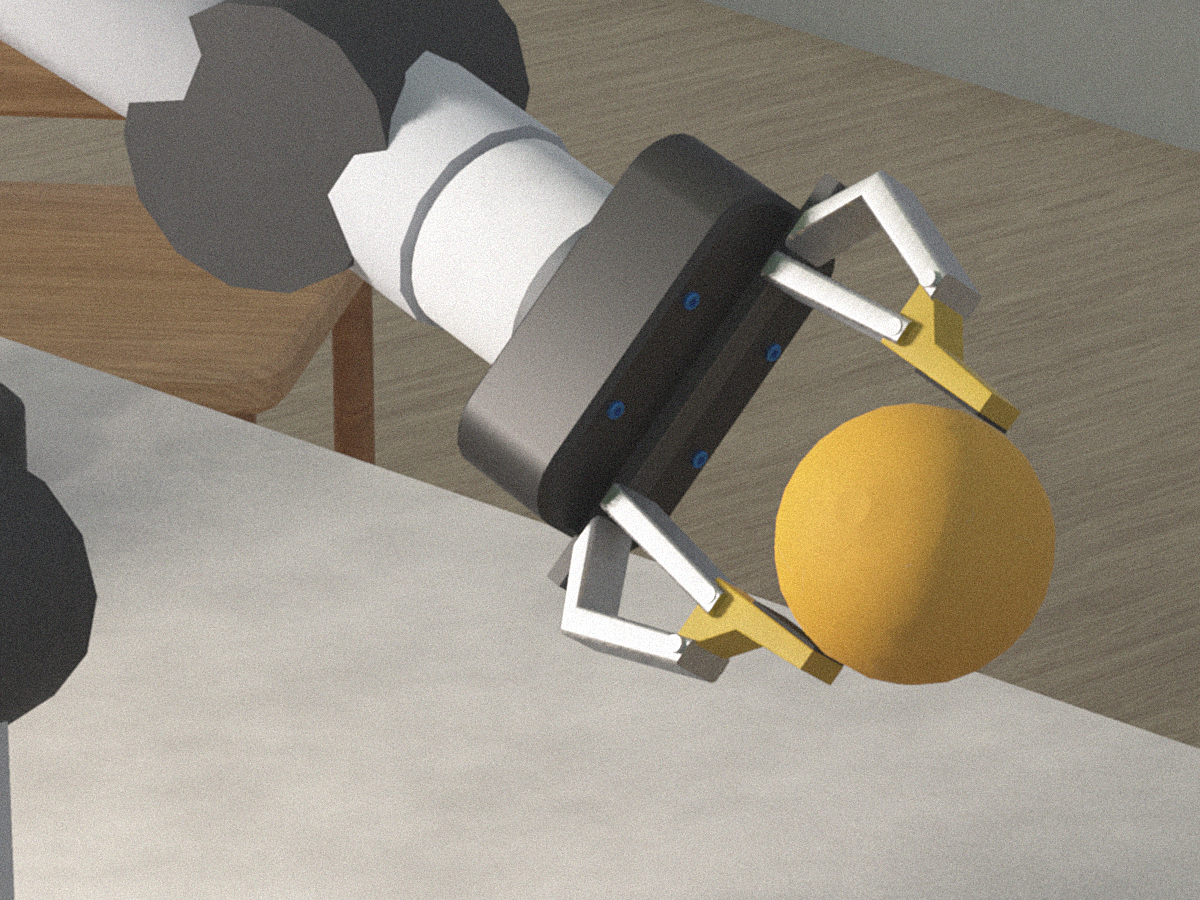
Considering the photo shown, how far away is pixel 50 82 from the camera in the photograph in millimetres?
3759

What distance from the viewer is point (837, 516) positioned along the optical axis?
4.472 ft

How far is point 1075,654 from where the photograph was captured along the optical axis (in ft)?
13.907

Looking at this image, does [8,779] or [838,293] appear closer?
[838,293]

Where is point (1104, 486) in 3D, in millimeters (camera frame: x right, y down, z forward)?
(418, 30, 4621)

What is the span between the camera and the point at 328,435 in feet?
15.608

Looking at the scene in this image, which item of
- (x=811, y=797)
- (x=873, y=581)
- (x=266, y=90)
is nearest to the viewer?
(x=873, y=581)

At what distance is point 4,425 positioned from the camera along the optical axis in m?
2.182

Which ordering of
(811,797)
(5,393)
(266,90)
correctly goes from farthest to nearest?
(5,393)
(811,797)
(266,90)

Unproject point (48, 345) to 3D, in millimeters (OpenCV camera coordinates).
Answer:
(-340, -64, 3437)

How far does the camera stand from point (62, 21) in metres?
1.495

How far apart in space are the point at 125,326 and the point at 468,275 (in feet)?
6.668

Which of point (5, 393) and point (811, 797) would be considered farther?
point (5, 393)

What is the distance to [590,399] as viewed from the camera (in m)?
1.425

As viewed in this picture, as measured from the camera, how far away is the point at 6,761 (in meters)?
1.545

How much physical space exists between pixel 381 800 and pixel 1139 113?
3.878 metres

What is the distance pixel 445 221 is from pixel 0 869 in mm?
230

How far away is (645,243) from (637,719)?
0.555m

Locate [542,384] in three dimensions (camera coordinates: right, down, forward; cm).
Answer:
(-1.5, -1.7, 143.4)

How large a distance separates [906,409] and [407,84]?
19.3 centimetres

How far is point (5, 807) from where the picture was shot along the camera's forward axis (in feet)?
5.074

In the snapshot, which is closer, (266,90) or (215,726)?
(266,90)

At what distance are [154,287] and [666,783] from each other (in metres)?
1.692
